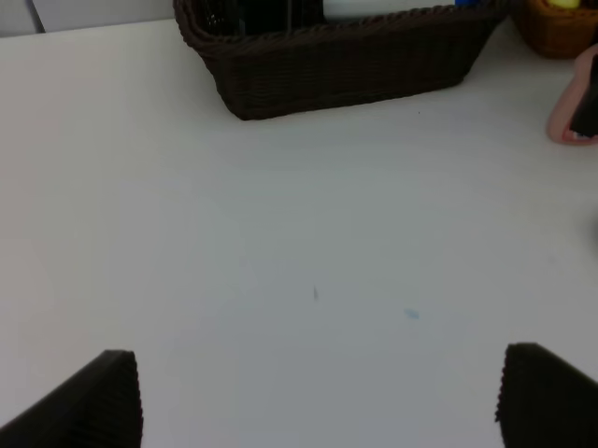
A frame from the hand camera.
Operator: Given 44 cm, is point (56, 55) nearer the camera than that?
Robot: no
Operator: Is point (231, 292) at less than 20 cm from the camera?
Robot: no
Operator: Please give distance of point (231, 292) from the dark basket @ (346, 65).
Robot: 22.5 cm
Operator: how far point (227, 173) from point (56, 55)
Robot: 24.8 cm
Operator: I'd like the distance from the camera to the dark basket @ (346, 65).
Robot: 50.2 cm
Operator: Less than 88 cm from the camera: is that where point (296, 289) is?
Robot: yes
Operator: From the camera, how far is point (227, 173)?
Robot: 50.5 cm
